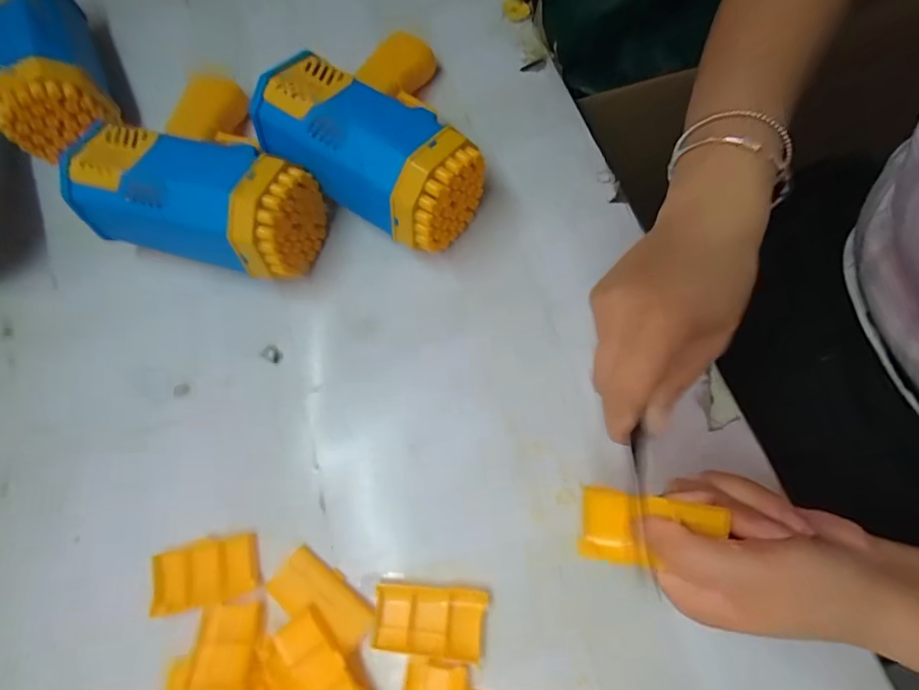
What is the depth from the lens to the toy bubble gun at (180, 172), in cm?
33.2
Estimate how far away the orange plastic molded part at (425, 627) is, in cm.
27.2
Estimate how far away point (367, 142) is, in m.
0.294
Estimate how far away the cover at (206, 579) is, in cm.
28.9
